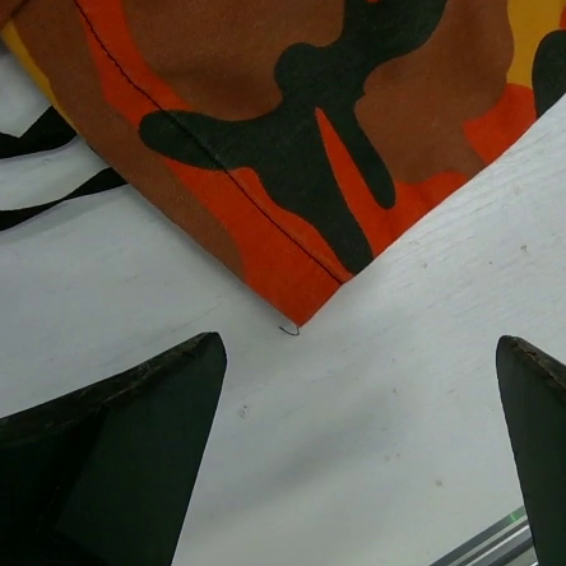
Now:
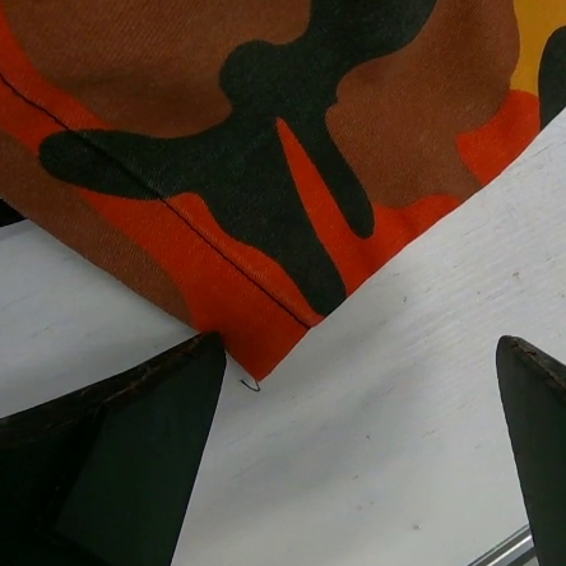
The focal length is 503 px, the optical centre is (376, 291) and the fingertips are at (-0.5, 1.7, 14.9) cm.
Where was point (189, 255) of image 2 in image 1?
[244, 217]
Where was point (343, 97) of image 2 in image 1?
[369, 91]
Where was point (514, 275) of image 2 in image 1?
[522, 248]
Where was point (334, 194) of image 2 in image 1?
[361, 171]
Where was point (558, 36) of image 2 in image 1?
[550, 39]
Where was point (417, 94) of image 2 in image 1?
[429, 88]
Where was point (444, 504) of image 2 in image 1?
[464, 463]
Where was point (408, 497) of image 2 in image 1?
[431, 453]
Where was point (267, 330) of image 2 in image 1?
[306, 283]
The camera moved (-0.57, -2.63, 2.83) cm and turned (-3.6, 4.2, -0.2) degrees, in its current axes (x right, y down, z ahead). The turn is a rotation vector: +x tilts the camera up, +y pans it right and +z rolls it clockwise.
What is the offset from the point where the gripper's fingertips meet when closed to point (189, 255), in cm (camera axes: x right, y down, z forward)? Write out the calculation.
In image 1: (244, 217)
Lens distortion: small
Without the rotation = (244, 217) rotated by (3.6, -4.2, 0.2) degrees = (202, 182)
Disparity in y = 182 - 255 = -73 px
Pixels from centre = 182 - 291 = -109 px
Depth = (focal length * move down - pixels from centre * move ahead) / disparity = (503 * (-2.63) - (-109) * 2.83) / (-73) = (-1322.89 - (-308.47)) / (-73) = -1014.42 / (-73) = 13.9 cm
Right of the camera = (x - centre x) * depth / focal length = (189 - 376) * 13.9 / 503 = -5.2 cm
Down from the camera = (y - centre y) * depth / focal length = (255 - 291) * 13.9 / 503 = -1.0 cm
From the fingertips = (right, down, depth) - fingertips = (-5.2, -1.0, 13.9) - (-0.5, 1.7, 14.9) = (-4.7, -2.7, -1.0) cm
Would the fingertips close on that exact spot? no
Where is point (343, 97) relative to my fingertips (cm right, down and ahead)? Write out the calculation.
In image 1: (369, 91)
Lens distortion: small
Without the rotation = (369, 91) rotated by (3.6, -4.2, 0.2) degrees = (332, 52)
Disparity in y = 52 - 97 = -45 px
Pixels from centre = 52 - 291 = -239 px
Depth = (focal length * move down - pixels from centre * move ahead) / disparity = (503 * (-2.63) - (-239) * 2.83) / (-45) = (-1322.89 - (-676.37)) / (-45) = -646.52 / (-45) = 14.4 cm
Right of the camera = (x - centre x) * depth / focal length = (343 - 376) * 14.4 / 503 = -0.9 cm
Down from the camera = (y - centre y) * depth / focal length = (97 - 291) * 14.4 / 503 = -5.6 cm
From the fingertips = (right, down, depth) - fingertips = (-0.9, -5.6, 14.4) - (-0.5, 1.7, 14.9) = (-0.4, -7.3, -0.5) cm
Would the fingertips close on that exact spot? no
